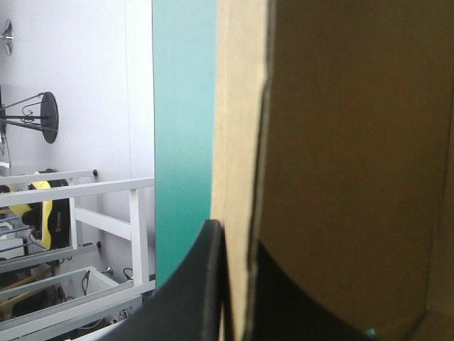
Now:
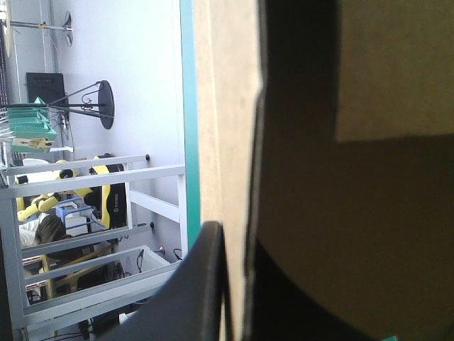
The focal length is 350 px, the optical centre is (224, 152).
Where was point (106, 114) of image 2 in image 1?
[48, 127]
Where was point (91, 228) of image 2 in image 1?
[29, 250]
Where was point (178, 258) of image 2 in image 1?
[128, 278]
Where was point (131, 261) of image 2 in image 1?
[75, 284]
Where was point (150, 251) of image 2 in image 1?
[97, 272]
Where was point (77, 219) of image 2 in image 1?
[12, 241]
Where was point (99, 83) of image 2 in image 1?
[42, 94]
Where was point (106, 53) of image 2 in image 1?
[51, 63]
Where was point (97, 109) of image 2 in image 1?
[39, 121]
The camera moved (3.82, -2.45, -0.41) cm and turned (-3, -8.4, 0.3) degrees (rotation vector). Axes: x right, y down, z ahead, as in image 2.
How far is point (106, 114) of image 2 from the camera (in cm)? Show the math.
Same point in image 1: (48, 127)
Lens distortion: small
With the camera's turn undone = (48, 127) rotated by (3, 8.4, -0.3) degrees = (107, 111)
Disparity in y = 111 - 114 = -3 px, too small to triangulate
Estimated depth ~ 356.3 cm
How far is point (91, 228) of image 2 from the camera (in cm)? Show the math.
Same point in image 1: (29, 250)
Lens distortion: small
With the camera's turn undone = (29, 250) rotated by (3, 8.4, -0.3) degrees = (94, 226)
Disparity in x = 94 - 91 = 3 px, too small to triangulate
Estimated depth ~ 363.5 cm
